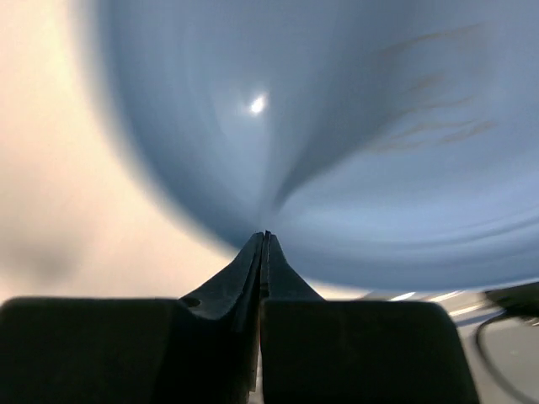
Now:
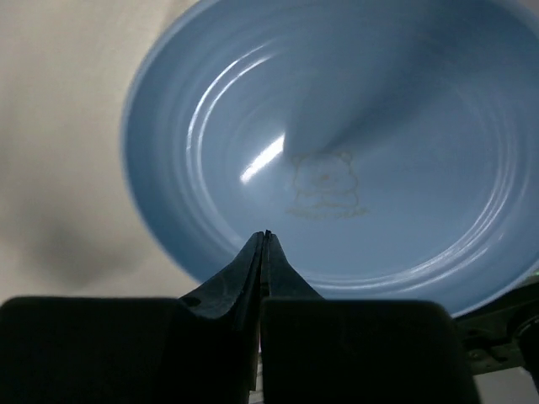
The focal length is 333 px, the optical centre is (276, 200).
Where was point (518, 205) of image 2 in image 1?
out of view
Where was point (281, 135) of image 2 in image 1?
moved
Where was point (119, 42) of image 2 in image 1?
out of view
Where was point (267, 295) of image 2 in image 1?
on the gripper
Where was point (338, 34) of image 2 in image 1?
out of view
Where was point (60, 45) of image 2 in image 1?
out of view
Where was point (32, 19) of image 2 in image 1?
out of view
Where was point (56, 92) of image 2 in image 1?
out of view
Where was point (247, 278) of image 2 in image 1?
on the gripper
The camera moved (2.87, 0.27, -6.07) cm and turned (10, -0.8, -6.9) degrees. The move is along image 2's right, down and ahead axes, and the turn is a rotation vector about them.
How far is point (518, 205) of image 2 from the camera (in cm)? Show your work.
Same point in image 1: out of view, so can't triangulate
Estimated depth ≈ 16.0 cm
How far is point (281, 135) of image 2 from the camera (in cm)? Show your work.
Same point in image 1: it moved, so can't triangulate
Estimated depth ≈ 16.4 cm
